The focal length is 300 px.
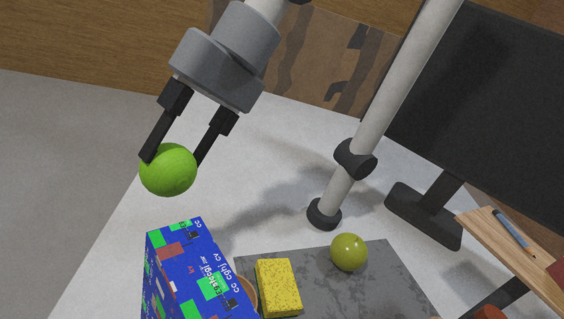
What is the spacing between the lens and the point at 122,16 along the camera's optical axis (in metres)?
2.270

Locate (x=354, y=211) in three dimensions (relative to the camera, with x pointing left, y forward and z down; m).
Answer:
(-0.190, 0.771, 0.136)

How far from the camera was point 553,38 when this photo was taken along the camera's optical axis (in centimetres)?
58.3

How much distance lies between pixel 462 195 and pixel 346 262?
26.68 inches

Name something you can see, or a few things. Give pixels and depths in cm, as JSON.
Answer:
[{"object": "pencil", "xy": [513, 232], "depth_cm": 46.1}, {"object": "monitor", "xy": [485, 121], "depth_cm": 69.3}, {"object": "sponge", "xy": [277, 288], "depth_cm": 49.6}]

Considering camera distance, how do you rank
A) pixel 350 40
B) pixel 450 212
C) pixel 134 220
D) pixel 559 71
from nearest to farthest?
1. pixel 134 220
2. pixel 559 71
3. pixel 450 212
4. pixel 350 40

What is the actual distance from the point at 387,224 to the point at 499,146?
0.319 m

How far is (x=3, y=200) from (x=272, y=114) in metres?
1.477

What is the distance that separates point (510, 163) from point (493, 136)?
74 mm

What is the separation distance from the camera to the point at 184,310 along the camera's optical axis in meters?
0.251

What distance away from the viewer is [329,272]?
592mm

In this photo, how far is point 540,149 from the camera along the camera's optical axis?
654 millimetres

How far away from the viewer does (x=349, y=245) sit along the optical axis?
57.4 cm

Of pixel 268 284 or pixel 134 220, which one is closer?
pixel 268 284

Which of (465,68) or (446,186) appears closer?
(465,68)

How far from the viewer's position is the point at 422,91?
744mm

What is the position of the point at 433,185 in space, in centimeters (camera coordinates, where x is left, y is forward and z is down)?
(-42.1, 81.8, 7.1)

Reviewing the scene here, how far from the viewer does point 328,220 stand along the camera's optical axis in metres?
0.662
